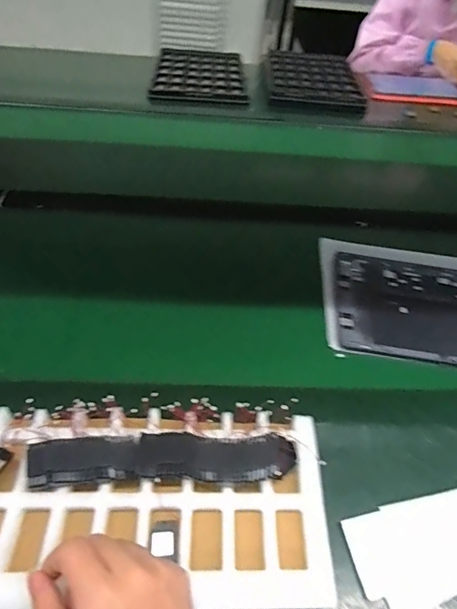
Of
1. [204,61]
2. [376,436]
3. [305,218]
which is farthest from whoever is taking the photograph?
[204,61]

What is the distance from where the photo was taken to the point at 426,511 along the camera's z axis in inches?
14.27

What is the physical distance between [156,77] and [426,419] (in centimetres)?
90.4

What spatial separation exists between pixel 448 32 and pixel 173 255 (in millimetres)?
1037

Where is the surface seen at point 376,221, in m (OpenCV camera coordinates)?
(0.239, -0.134, 0.652)

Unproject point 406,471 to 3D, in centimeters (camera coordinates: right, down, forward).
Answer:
(17.1, 16.1, 38.7)

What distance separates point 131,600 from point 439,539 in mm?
263

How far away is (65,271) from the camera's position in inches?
26.45

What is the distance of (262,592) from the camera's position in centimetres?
30.6

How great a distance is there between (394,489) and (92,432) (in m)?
0.283

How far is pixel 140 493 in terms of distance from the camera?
33.8 cm

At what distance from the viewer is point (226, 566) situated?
312 mm

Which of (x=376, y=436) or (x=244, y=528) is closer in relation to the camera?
(x=244, y=528)

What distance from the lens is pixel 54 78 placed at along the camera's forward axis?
111.1 centimetres

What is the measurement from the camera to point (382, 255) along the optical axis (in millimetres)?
593

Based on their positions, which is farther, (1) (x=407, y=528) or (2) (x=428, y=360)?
(2) (x=428, y=360)

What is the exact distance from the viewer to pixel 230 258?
739 mm

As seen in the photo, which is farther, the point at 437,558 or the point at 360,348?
the point at 360,348

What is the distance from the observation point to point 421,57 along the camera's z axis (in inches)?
41.95

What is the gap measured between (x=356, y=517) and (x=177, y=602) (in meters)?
0.172

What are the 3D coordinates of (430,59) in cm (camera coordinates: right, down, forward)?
(52.6, -63.8, 104.8)

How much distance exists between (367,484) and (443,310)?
0.273 metres

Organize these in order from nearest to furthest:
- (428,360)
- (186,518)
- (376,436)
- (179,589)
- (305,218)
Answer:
(179,589)
(186,518)
(376,436)
(428,360)
(305,218)
